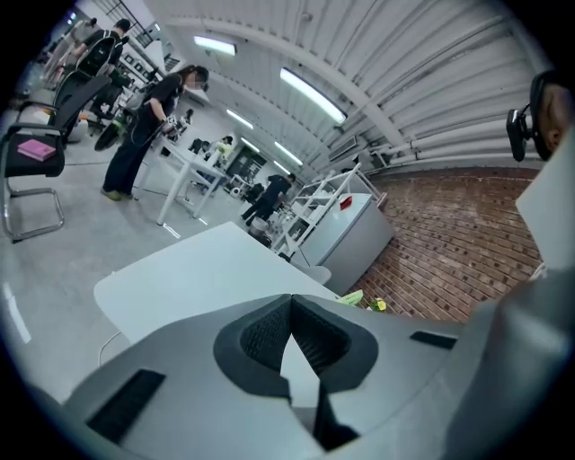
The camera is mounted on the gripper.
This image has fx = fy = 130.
- What distance is the surface at [296, 269] from the camera at? Give it in metres.
- 0.71 metres
- Where along the depth axis is the surface at [241, 112], counting from the camera? Give it in metres.
- 3.67 metres
- between the surface at [388, 260] and the surface at [375, 179] which is further from camera
- the surface at [375, 179]
- What is the depth value of the surface at [261, 145]? Give it in metres.
- 4.33 metres
- What's the range from the camera to the surface at [376, 165]? Give it in metres.
- 2.06 metres
- For the log: distance between the surface at [241, 112] and the surface at [296, 269]? Give it in metres.
- 5.37 metres
